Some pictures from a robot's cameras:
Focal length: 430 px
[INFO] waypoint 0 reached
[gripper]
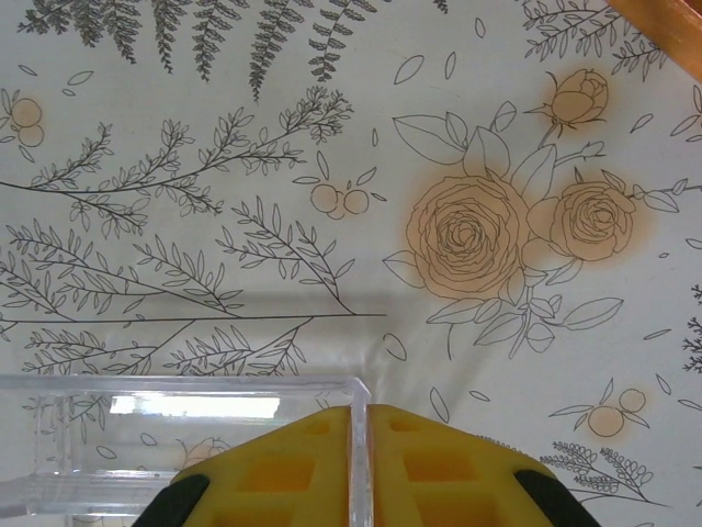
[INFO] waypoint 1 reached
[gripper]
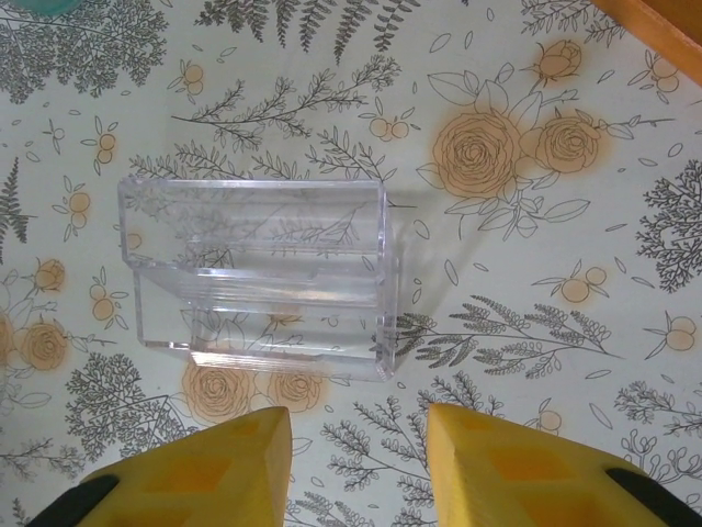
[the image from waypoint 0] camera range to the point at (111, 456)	14.7 cm
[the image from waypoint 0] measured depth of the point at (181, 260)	14.4 cm
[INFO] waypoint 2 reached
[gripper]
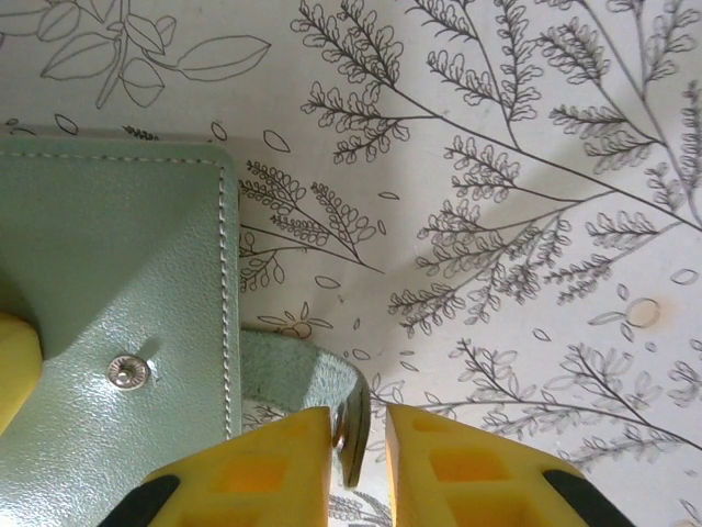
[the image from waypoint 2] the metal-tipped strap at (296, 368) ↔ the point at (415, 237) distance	4.8 cm
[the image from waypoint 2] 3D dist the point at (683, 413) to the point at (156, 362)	15.1 cm
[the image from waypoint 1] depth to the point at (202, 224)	22.4 cm
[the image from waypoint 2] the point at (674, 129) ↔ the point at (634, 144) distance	0.9 cm
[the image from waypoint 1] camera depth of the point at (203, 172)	22.5 cm
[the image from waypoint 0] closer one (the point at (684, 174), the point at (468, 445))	the point at (468, 445)
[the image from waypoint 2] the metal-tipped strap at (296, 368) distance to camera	11.8 cm
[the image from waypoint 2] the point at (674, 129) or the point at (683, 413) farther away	the point at (683, 413)
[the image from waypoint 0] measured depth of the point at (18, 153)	14.4 cm
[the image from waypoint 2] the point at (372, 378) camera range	12.2 cm
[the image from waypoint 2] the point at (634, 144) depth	10.1 cm
